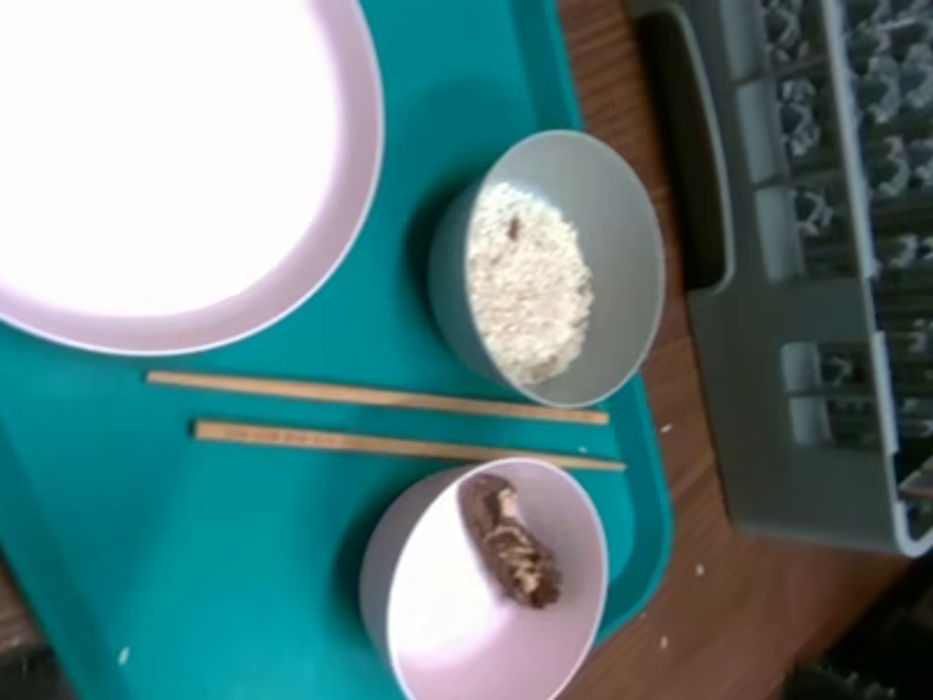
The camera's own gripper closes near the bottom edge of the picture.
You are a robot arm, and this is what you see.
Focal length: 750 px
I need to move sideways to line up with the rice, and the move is 4.9cm to the right.
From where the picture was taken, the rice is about 36.0cm away.
